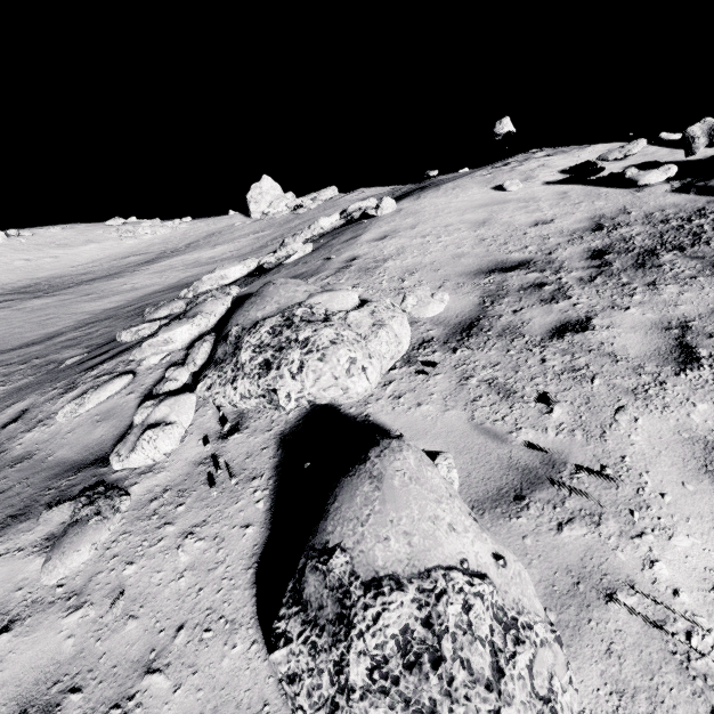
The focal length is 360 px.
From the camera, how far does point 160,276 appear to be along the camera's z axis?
17383mm

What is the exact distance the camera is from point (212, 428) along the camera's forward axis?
4.02 m

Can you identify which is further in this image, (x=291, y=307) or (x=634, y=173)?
(x=634, y=173)

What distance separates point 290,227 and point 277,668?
68.9 feet

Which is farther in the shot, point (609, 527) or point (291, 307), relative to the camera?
point (291, 307)

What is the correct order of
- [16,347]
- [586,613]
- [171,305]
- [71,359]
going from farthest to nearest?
1. [16,347]
2. [171,305]
3. [71,359]
4. [586,613]

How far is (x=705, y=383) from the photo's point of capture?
3.11m

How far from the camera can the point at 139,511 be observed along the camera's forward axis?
10.7ft

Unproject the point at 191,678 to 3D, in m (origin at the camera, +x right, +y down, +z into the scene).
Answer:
(-0.93, 1.79, 2.03)

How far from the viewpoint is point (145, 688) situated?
6.67 ft

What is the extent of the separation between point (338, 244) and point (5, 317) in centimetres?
1436

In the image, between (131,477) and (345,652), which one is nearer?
(345,652)

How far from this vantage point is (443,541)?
2.06 metres

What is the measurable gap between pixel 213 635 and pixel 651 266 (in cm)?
650

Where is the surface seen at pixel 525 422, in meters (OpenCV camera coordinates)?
(1.46, 0.57, 3.16)

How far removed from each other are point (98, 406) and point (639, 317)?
6.98m

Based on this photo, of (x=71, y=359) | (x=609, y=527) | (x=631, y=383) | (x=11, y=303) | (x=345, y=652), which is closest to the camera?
(x=345, y=652)

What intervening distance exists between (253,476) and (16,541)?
6.81 ft

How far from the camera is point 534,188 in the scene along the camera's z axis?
982cm

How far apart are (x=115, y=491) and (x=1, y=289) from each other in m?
26.2

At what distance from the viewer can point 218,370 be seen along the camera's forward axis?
4.00 meters

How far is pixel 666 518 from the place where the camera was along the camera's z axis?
7.38ft

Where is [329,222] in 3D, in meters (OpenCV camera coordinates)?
(-0.91, -4.34, 11.82)
